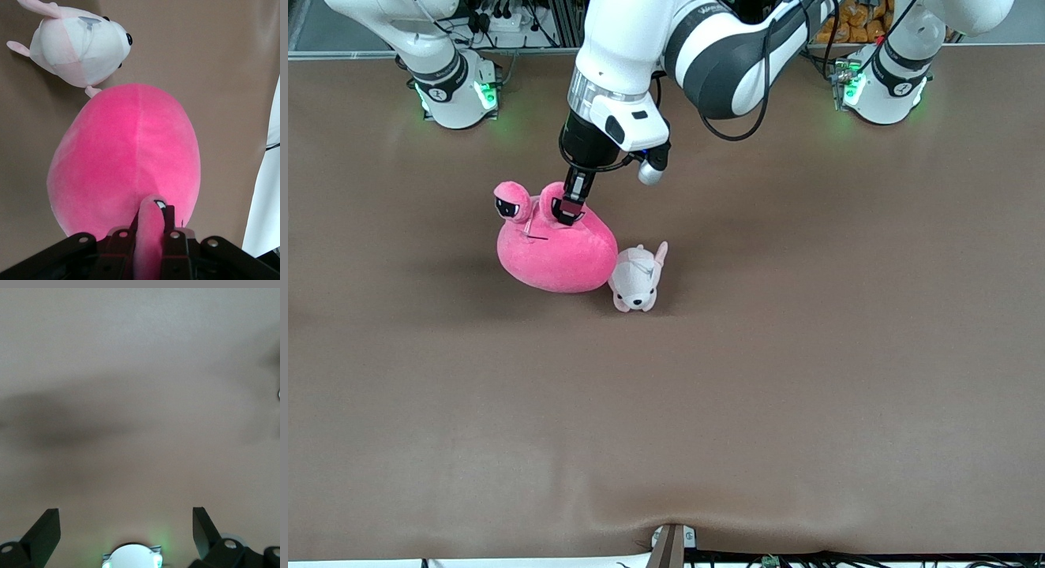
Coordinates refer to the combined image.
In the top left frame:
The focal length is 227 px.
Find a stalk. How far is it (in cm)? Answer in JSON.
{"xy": [151, 221], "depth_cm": 12.0}
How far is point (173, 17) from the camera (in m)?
0.45
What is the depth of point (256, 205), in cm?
93.1
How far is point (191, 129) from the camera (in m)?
0.21
